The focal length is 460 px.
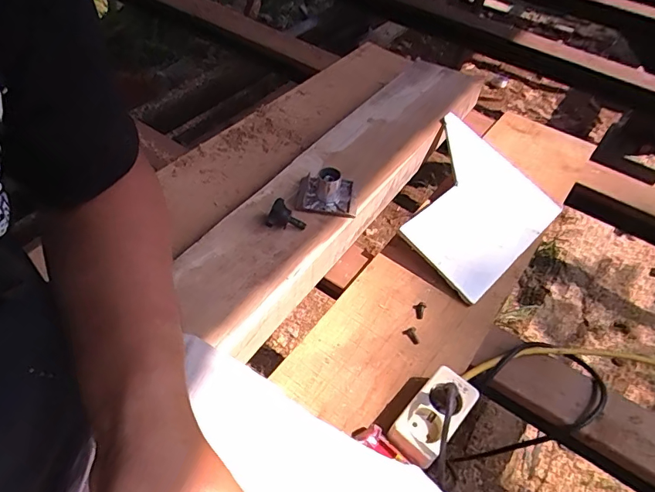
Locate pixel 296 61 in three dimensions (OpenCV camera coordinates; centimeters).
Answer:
(-7.9, -47.0, 117.8)

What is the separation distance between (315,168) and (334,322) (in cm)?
25.9

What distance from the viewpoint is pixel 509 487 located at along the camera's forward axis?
4.939ft

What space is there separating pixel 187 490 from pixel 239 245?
0.457 m

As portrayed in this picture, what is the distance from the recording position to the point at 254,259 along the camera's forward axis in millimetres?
620

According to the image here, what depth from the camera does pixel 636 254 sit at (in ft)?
7.899

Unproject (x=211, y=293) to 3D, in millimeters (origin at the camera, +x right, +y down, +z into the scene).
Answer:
(-151, 61, 589)

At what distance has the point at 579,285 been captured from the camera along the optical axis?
2.163 m

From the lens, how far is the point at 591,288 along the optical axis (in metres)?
2.193

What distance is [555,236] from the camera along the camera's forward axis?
2.424m

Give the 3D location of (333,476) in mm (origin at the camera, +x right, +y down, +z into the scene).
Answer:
(5, 209, 420)

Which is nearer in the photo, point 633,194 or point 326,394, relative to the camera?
point 326,394

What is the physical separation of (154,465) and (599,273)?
8.342ft

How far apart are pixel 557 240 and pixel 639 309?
46.0 cm

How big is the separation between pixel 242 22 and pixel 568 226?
6.465 feet

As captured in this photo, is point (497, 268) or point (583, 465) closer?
point (497, 268)

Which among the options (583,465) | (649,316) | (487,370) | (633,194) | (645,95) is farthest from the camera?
(649,316)

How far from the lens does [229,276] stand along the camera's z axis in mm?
600

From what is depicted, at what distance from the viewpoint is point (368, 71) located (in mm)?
1100

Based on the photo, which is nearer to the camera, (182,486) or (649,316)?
(182,486)

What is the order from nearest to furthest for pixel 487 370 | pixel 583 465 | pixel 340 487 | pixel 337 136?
1. pixel 340 487
2. pixel 487 370
3. pixel 337 136
4. pixel 583 465

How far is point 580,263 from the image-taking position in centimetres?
236.4

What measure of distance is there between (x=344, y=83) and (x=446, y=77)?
0.736 feet
